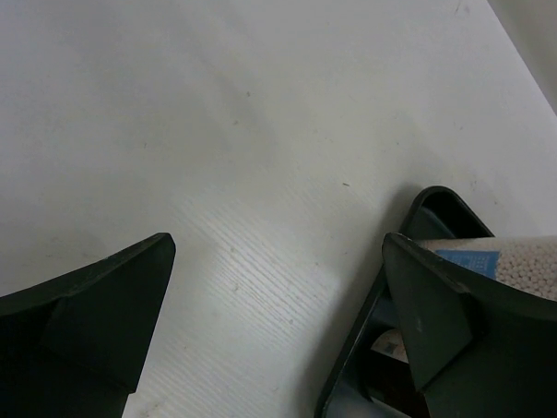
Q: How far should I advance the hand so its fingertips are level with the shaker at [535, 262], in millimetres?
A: 22 mm
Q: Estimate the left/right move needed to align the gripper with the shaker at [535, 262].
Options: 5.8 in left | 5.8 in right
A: 5.8 in right
